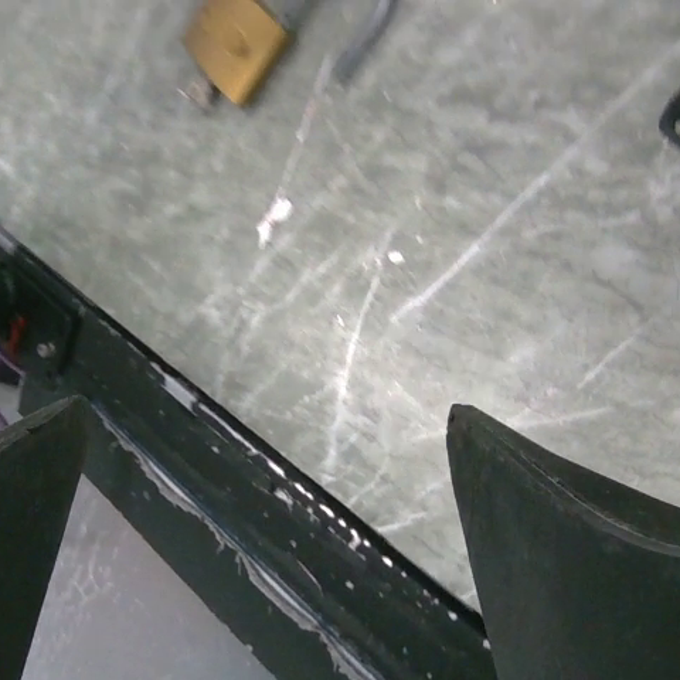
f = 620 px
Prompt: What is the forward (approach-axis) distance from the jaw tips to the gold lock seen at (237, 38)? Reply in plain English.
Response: The along-axis distance from the fingertips to the gold lock seen at (237, 38) works out to 27.2 cm.

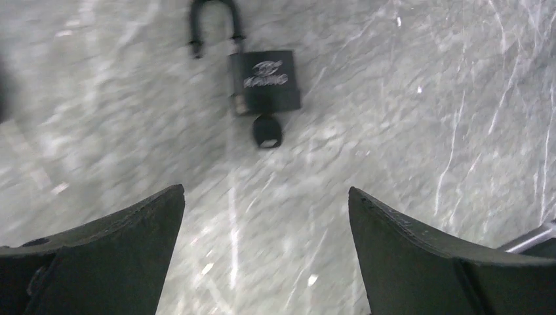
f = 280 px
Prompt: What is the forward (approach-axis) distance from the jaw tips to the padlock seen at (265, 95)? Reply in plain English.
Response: The along-axis distance from the fingertips to the padlock seen at (265, 95) works out to 9.7 cm.

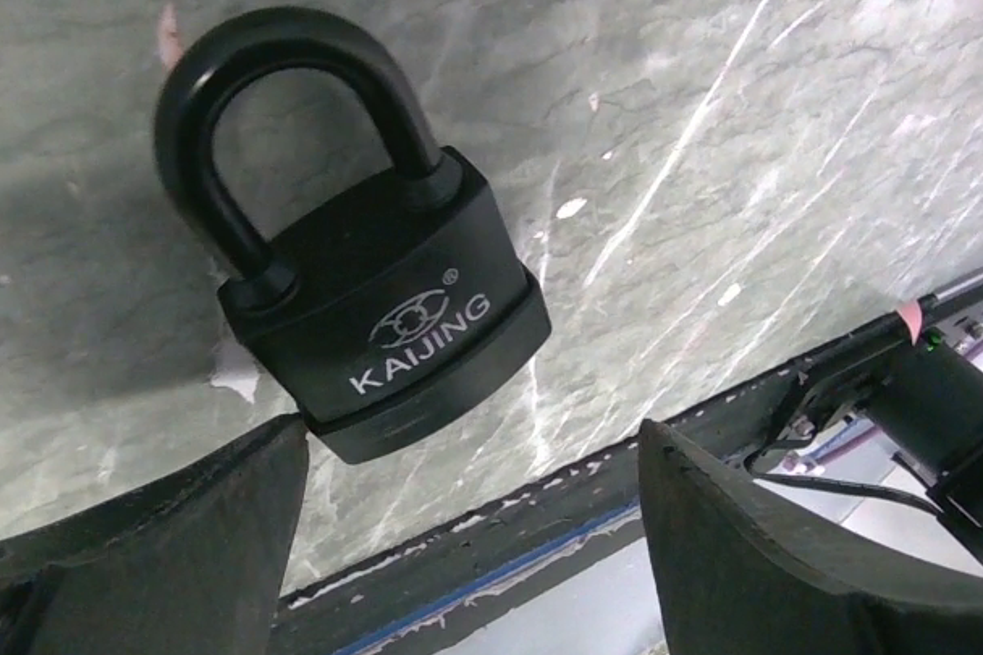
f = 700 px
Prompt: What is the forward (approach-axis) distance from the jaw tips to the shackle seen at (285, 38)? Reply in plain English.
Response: The along-axis distance from the fingertips to the shackle seen at (285, 38) works out to 1.5 cm.

